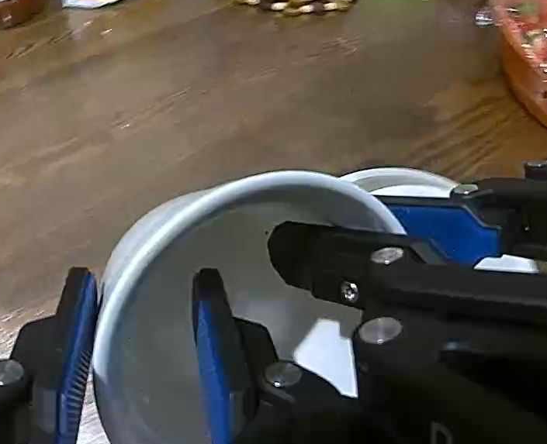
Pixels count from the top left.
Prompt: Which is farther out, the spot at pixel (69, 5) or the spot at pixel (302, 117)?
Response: spot at pixel (69, 5)

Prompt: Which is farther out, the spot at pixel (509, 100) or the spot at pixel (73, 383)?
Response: spot at pixel (509, 100)

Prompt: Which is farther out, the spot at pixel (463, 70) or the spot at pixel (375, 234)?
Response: spot at pixel (463, 70)

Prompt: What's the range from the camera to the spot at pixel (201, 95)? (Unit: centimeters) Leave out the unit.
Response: 34.2

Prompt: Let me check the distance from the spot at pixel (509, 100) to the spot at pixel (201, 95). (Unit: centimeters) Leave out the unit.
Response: 27.4

